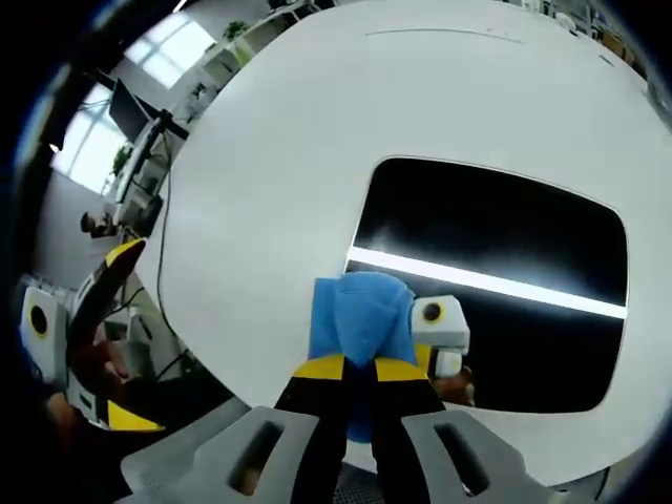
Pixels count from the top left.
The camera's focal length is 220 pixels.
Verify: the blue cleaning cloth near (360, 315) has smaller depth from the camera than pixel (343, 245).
Yes
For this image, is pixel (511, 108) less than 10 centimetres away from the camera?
No
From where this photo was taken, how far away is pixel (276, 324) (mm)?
It's 165 millimetres away.
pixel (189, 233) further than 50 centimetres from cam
No
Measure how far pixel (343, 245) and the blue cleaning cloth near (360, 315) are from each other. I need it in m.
Approximately 0.069 metres.
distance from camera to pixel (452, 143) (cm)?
Roughly 14.9 centimetres.
